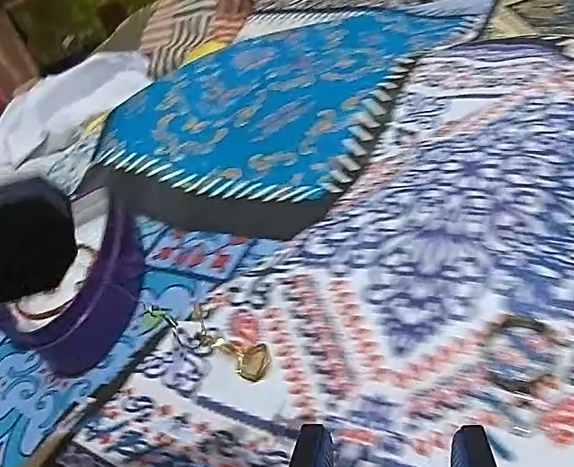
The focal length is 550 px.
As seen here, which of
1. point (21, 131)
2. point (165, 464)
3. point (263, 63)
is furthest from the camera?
point (21, 131)

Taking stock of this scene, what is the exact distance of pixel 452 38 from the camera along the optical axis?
1.305 ft

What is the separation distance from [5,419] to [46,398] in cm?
2.8

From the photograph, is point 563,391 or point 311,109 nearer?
point 563,391

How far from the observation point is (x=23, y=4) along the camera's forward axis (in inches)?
60.49

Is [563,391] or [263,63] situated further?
[263,63]

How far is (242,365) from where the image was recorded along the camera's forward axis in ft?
0.59

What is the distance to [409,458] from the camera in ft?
0.44

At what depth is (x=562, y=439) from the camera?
0.401 feet

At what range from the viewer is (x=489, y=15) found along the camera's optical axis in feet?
1.33

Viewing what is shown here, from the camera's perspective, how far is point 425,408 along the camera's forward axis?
0.474 ft

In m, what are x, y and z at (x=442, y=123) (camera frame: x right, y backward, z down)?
(0.082, -0.288, -0.061)

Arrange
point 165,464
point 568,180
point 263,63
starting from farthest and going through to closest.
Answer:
1. point 263,63
2. point 568,180
3. point 165,464

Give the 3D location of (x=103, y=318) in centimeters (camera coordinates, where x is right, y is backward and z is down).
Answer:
(-9.0, -25.5, 3.8)

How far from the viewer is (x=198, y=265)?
281mm

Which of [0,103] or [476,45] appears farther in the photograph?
[0,103]

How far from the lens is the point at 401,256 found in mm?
181

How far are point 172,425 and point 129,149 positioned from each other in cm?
24.0

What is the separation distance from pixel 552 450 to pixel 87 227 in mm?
259

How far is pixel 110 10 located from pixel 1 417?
1.26 metres

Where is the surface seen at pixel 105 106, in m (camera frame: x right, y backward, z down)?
(-0.308, -0.883, -0.218)

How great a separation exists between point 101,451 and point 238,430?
0.05m

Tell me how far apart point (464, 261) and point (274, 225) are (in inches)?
5.06
